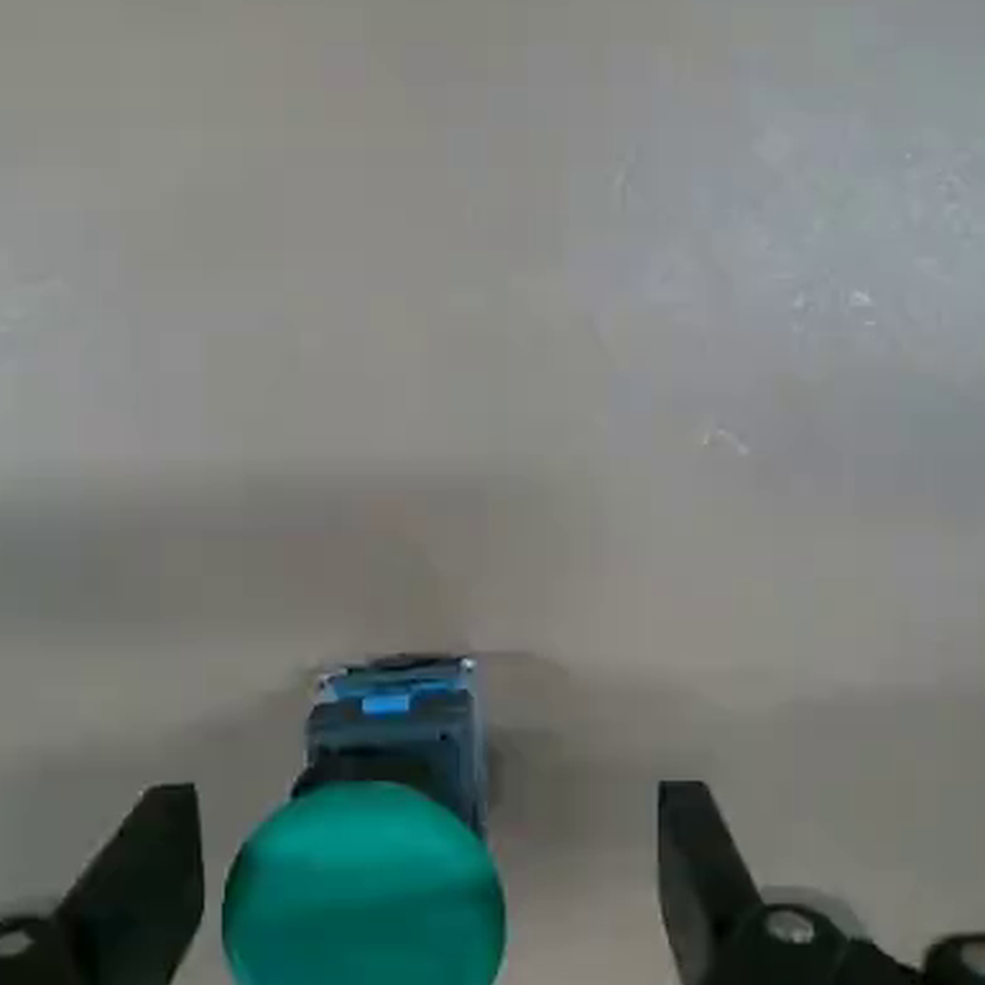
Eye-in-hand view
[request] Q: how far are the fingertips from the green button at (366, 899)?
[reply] around 0.025 m
